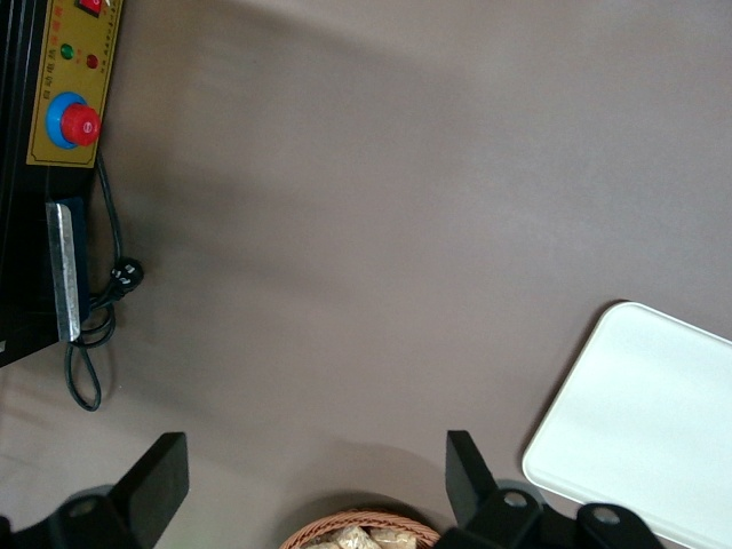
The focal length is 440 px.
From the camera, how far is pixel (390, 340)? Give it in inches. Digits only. 20.6
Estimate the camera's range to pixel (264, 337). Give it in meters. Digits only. 0.531
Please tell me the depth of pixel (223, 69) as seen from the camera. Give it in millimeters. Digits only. 471
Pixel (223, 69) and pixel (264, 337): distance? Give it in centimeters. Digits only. 30.2
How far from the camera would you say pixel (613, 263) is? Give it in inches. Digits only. 19.3
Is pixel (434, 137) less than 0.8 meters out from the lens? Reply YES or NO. YES
